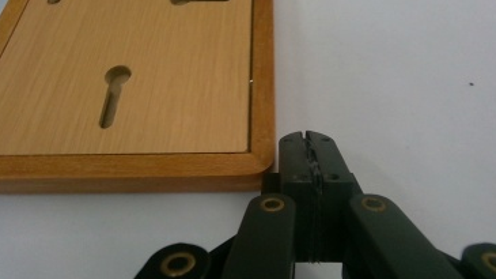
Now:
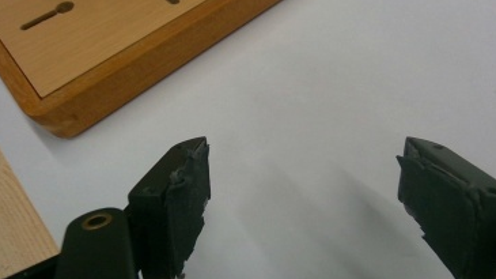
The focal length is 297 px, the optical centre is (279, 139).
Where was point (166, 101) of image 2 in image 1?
hidden
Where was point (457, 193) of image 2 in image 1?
on the gripper
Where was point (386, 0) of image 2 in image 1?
[312, 20]
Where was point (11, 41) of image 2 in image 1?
out of view
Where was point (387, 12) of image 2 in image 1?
[310, 36]
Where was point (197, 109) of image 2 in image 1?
hidden
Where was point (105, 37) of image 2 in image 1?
out of view
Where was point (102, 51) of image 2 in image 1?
out of view
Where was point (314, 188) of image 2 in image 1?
hidden
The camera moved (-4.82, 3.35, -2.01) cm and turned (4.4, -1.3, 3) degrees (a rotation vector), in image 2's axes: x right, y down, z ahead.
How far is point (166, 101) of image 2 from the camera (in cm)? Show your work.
Same point in image 1: hidden, so can't triangulate
Depth by eye ≈ 15.1 cm
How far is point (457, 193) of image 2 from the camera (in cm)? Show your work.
Same point in image 1: it moves with the camera, so can't triangulate
Depth by eye ≈ 6.8 cm
